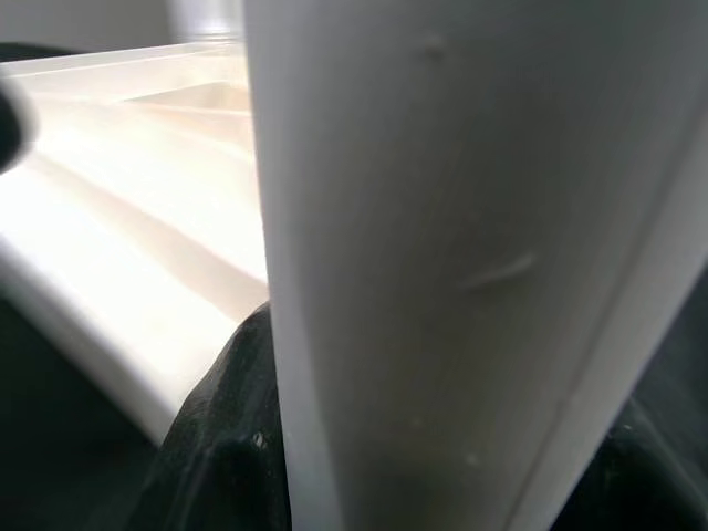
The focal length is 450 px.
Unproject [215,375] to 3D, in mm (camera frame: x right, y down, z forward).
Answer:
(-20, 17, 65)

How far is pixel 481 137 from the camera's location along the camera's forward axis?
45 millimetres

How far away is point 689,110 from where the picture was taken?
0.047 m

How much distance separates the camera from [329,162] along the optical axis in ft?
0.166

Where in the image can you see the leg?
[441,278]

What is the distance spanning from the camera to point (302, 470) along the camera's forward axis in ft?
0.199

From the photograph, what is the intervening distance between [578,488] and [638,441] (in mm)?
10

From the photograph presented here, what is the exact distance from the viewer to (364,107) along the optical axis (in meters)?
0.047

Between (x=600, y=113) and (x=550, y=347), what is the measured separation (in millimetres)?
28

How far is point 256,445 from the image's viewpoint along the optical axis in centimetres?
5.6

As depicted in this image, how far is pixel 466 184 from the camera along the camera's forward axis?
47 mm

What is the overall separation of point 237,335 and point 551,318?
0.151 feet

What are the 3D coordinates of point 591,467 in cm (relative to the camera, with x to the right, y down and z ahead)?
(3.2, 2.8, 6.0)

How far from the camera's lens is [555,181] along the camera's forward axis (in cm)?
4.7
